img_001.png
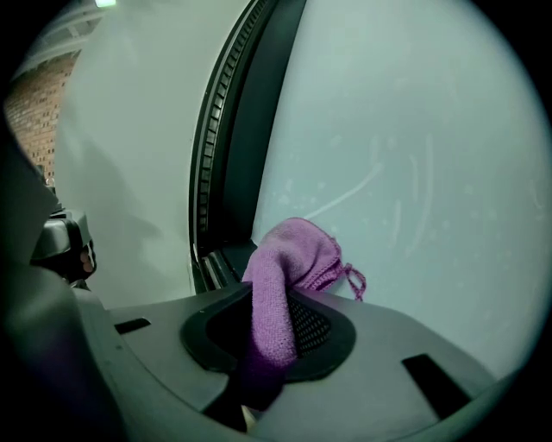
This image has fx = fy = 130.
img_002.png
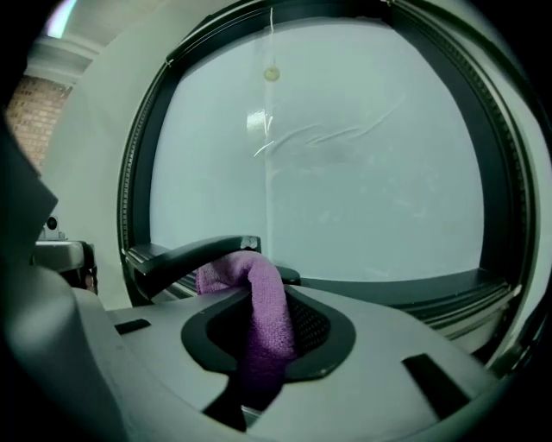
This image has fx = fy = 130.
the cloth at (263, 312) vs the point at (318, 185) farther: the point at (318, 185)
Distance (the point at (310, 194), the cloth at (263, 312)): 14.0 cm
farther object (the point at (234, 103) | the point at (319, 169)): the point at (234, 103)
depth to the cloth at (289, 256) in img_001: 10.3 cm
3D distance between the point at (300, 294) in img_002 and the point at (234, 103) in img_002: 32.0 cm
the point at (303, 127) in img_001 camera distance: 12.1 cm
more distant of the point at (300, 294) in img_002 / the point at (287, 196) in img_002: the point at (287, 196) in img_002
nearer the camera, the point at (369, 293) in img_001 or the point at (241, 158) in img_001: the point at (369, 293) in img_001
